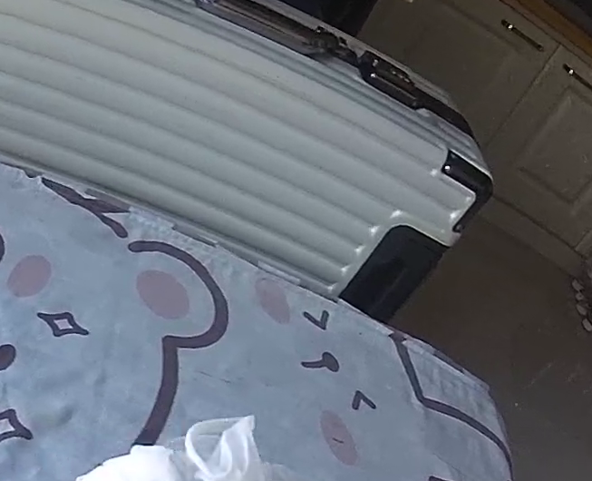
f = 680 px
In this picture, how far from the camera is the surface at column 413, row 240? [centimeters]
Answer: 61.2 centimetres
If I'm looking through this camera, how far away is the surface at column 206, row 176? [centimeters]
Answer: 57.6 centimetres
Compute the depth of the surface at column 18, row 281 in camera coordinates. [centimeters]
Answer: 46.4 centimetres
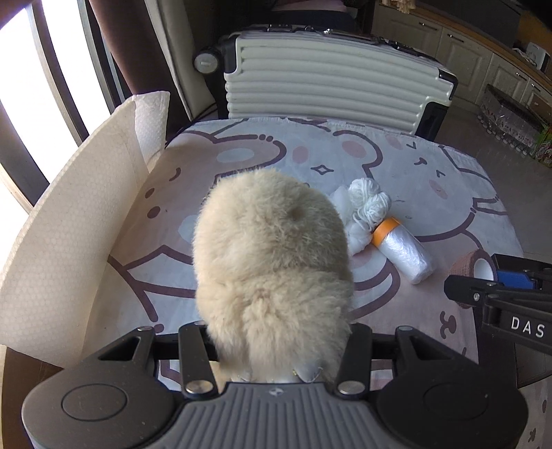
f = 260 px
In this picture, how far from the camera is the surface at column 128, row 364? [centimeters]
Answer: 6.4 centimetres
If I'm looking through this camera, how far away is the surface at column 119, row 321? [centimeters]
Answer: 28.2 centimetres
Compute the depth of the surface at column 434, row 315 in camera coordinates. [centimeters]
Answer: 27.5 centimetres
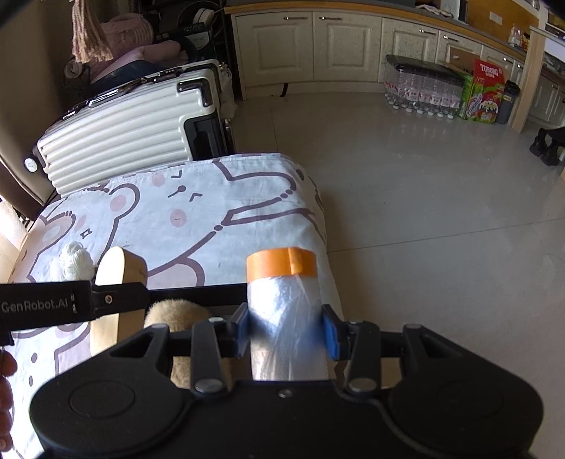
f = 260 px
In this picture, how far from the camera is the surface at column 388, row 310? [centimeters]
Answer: 48.3 centimetres
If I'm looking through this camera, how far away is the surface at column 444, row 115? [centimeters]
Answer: 104.4 centimetres
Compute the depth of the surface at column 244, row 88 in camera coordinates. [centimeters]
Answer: 114.3 centimetres
